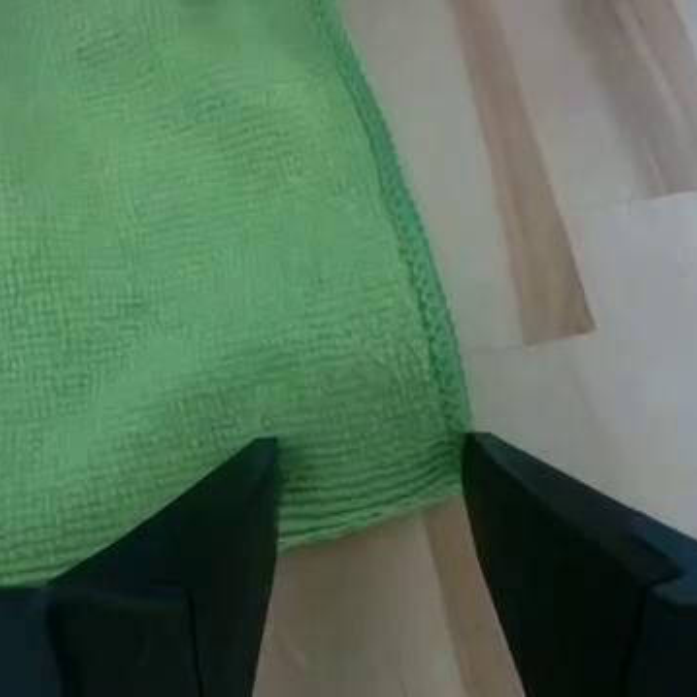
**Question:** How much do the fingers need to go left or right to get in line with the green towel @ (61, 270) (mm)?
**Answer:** 60 millimetres left, approximately.

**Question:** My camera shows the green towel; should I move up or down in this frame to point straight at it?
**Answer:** Up in the wrist-cam view.

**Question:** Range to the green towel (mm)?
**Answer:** Somewhere near 125 millimetres.

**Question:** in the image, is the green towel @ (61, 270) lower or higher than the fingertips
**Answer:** In the image, the green towel @ (61, 270) appears higher than the fingertips.

